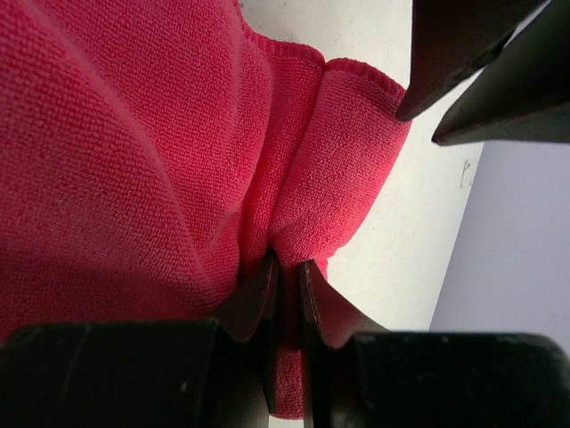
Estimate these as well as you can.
Question: Tell me the distance from the camera to the spot at pixel (70, 63).
Answer: 69 mm

Question: Calculate the distance from the spot at pixel (508, 233) to the spot at pixel (264, 66).
Answer: 603 mm

Question: Give the depth of the spot at pixel (489, 247) relative to the camera.
Answer: 599 mm

Question: whats closer to the camera the spot at pixel (93, 85) or the spot at pixel (346, 285)
Answer: the spot at pixel (93, 85)

Question: Can you measure the spot at pixel (346, 285) to the spot at pixel (489, 247)?
Answer: 451 mm

Question: Can you tell how far the spot at pixel (264, 66) is from the camera?
Answer: 129 mm

